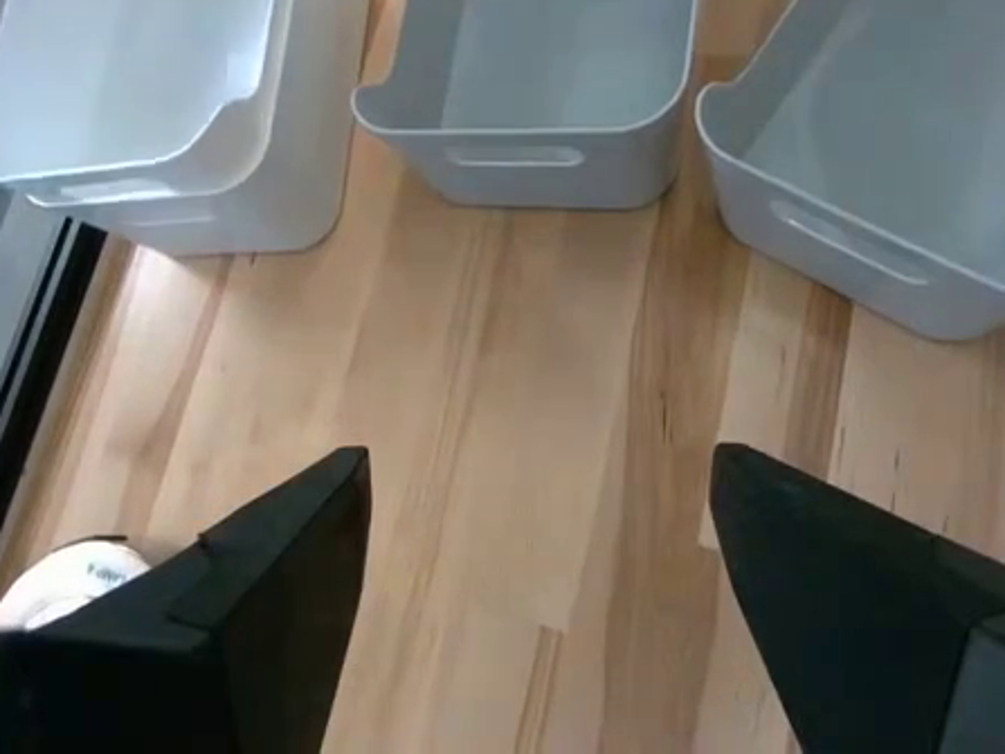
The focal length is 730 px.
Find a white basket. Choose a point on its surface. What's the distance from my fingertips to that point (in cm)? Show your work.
Where the fingertips would meet: pixel (552, 482), depth ≈ 11.0 cm
White basket: pixel (527, 104), depth ≈ 37.5 cm
Forward = object depth - fingertip depth = 37.5 - 11.0 = 26.5 cm
Right of the fingertips ≈ 1.2 cm
Down from the fingertips ≈ -14.8 cm
Total distance = √(forward² + right² + down²) = √(26.5² + 1.2² + (-14.8)²) = 30.4 cm
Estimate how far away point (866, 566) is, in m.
0.07
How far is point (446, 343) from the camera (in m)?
0.35
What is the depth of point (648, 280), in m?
0.33
